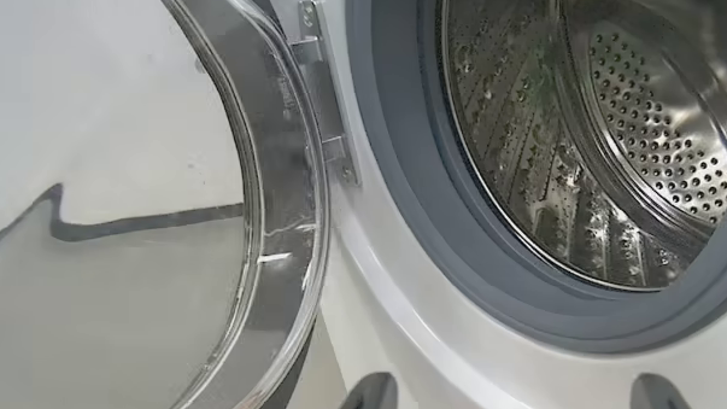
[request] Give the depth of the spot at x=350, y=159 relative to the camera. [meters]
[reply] 0.493 meters
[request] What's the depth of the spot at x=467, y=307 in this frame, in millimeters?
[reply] 436 millimeters
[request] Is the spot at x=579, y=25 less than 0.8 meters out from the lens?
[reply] yes
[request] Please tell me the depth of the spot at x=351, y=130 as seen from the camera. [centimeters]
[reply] 48.0 centimeters
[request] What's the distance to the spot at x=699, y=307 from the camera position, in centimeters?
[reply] 26.6 centimeters
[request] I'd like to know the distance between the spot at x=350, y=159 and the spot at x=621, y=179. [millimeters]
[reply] 304 millimeters
